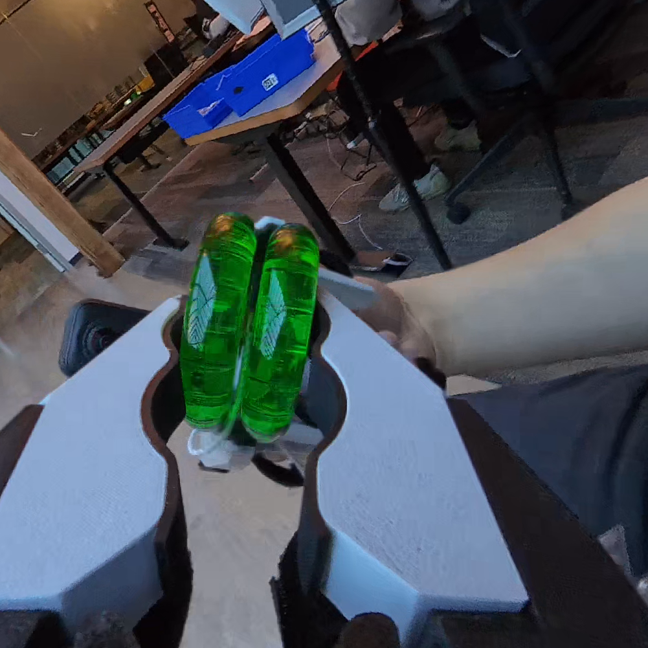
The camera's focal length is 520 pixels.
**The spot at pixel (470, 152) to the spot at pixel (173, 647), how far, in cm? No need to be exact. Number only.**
215

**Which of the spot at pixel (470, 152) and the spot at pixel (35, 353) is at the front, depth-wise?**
spot at pixel (470, 152)

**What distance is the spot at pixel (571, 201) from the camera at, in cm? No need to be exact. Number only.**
154

